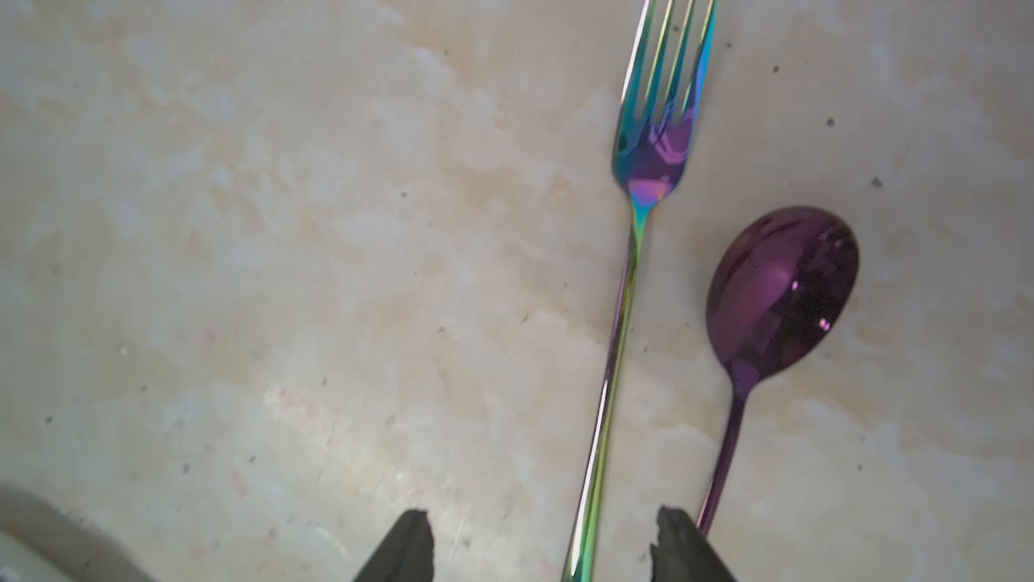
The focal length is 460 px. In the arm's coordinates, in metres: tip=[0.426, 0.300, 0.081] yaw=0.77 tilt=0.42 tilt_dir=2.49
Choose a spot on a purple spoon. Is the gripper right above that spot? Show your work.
Purple spoon: at (779, 291)
Going straight down, the gripper lands at: (566, 395)
Gap right in the picture ≈ 0.062 m
Gap up in the picture ≈ 0.036 m
Picture right, in the arm's axes = (cos(yaw), sin(yaw)) = (cos(0.77), sin(0.77)) = (0.718, 0.696)
Picture up, in the arm's axes = (-sin(yaw), cos(yaw)) = (-0.696, 0.718)
Move = gap right × picture right + gap up × picture up = 0.062 × (0.718, 0.696) + 0.036 × (-0.696, 0.718) = (0.019, 0.069) m
New position = tip + move = (0.426, 0.300) + (0.019, 0.069) = (0.445, 0.369) m
Distance to move = √(0.019² + 0.069²) = 0.072 m
Lined up (within 0.02 m)? 0.072 ≥ 0.02, so no
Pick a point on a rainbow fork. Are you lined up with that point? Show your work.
Rainbow fork: at (641, 222)
Going straight down, the gripper lands at: (566, 395)
Gap right in the picture ≈ 0.024 m
Gap up in the picture ≈ 0.055 m
Picture right, in the arm's axes = (cos(yaw), sin(yaw)) = (cos(0.77), sin(0.77)) = (0.718, 0.696)
Picture up, in the arm's axes = (-sin(yaw), cos(yaw)) = (-0.696, 0.718)
Move = gap right × picture right + gap up × picture up = 0.024 × (0.718, 0.696) + 0.055 × (-0.696, 0.718) = (-0.021, 0.056) m
New position = tip + move = (0.426, 0.300) + (-0.021, 0.056) = (0.405, 0.356) m
Distance to move = √((-0.021)² + 0.056²) = 0.060 m
Lined up (within 0.02 m)? 0.060 ≥ 0.02, so no
